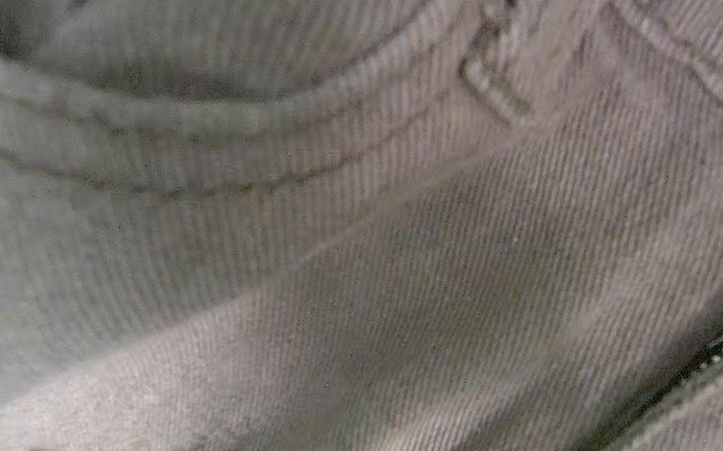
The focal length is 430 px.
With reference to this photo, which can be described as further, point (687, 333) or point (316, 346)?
point (316, 346)

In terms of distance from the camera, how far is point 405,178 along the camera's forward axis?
0.253 ft

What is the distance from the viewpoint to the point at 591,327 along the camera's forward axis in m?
0.073

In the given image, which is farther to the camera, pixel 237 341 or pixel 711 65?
pixel 237 341

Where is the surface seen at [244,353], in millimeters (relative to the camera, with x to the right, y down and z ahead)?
(-23, 25, 96)

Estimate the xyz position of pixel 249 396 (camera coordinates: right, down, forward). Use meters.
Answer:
(-0.023, 0.035, 0.098)

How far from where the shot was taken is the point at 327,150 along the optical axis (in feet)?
0.253

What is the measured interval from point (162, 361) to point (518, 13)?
0.095 metres

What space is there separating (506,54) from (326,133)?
32 millimetres

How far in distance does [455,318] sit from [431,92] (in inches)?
1.55

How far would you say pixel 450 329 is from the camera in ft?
0.269

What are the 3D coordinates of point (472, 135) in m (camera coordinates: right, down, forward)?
(0.019, -0.015, 0.073)

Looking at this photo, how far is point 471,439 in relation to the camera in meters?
0.081

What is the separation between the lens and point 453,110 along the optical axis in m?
0.072

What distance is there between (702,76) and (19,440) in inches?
6.22

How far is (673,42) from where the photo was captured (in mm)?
61

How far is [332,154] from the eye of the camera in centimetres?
7.7

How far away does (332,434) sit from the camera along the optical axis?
0.091m

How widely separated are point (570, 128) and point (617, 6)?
0.019m

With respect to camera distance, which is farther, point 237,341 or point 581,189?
point 237,341
